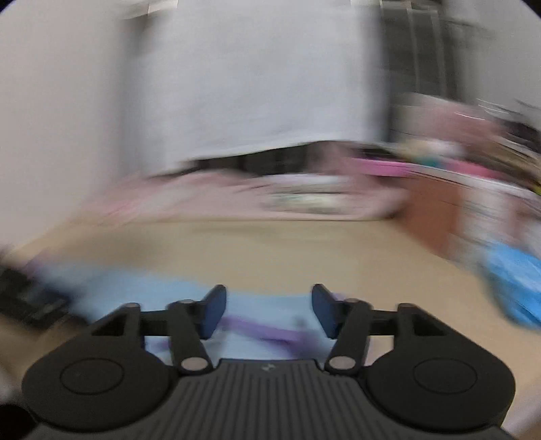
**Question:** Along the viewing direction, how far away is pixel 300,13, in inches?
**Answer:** 24.8 inches

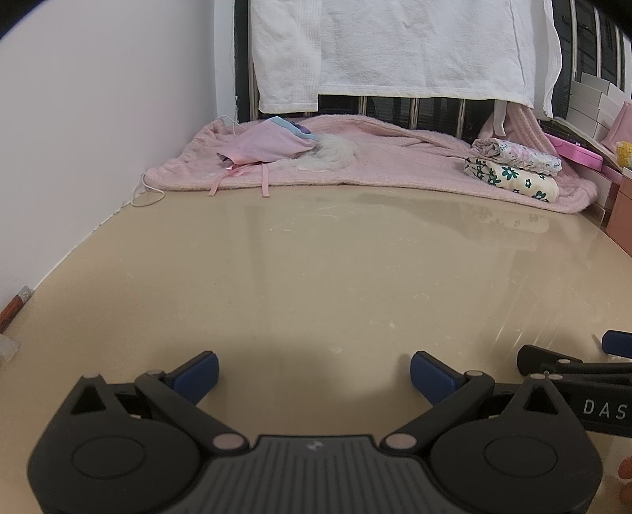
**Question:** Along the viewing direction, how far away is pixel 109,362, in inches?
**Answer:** 6.0 inches

